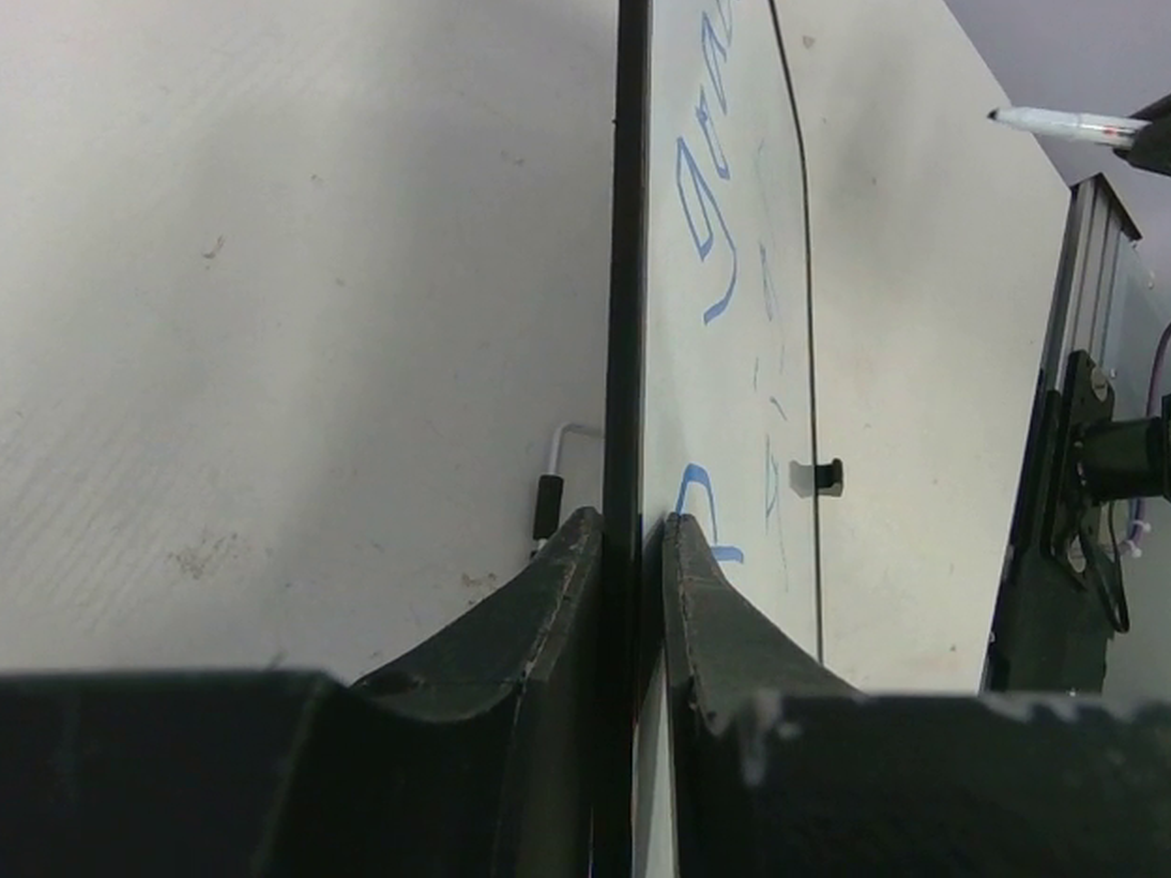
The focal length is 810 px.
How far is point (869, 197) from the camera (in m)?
0.528
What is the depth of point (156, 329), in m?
0.260
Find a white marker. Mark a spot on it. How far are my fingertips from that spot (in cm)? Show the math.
Where the fingertips would meet: at (633, 530), depth ≈ 14.9 cm
White marker: at (1094, 128), depth ≈ 28.7 cm
Ahead = object depth − fingertip depth = 28.7 − 14.9 = 13.8 cm
Right of the fingertips ≈ 16.0 cm
Down from the fingertips ≈ -12.7 cm
Straight-line distance = √(ahead² + right² + down²) = √(13.8² + 16.0² + (-12.7)²) = 24.7 cm
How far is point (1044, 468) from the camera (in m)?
0.619
